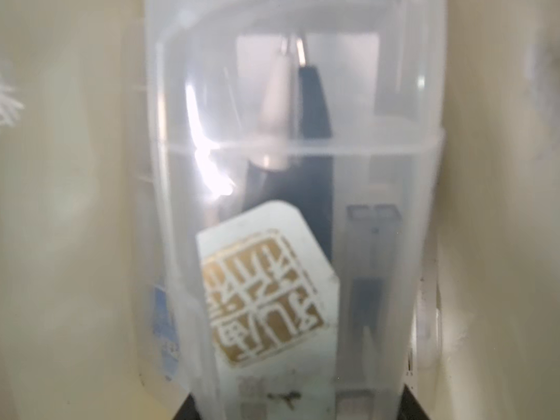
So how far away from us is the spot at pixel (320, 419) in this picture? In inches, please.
The spot at pixel (320, 419) sits about 3.0 inches away.
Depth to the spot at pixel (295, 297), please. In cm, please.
The camera is 7.2 centimetres from the spot at pixel (295, 297).
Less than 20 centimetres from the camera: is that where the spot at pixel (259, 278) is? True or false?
true
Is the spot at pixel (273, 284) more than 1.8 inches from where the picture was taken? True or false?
true
